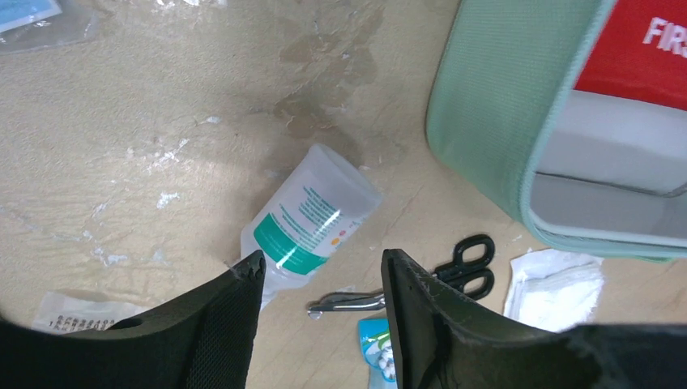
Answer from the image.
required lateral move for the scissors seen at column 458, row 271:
Right
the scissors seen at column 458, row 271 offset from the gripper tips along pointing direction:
5.3 cm
